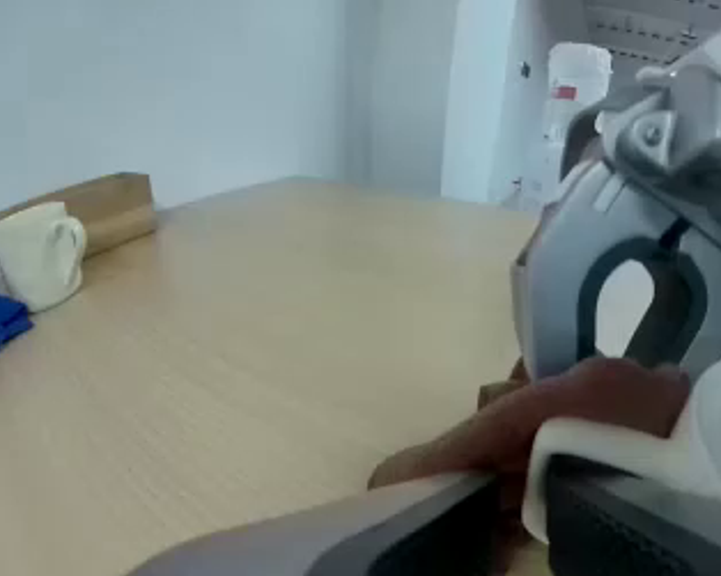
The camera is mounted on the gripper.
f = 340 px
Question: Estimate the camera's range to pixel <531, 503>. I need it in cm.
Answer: About 8.9 cm

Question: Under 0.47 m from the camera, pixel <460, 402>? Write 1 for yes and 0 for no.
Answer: 1

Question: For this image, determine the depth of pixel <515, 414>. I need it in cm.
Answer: About 8.6 cm

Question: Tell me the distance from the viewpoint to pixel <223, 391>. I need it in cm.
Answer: About 23.8 cm

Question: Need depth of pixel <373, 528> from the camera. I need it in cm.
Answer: About 7.2 cm

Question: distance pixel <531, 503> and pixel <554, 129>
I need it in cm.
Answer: About 133.6 cm

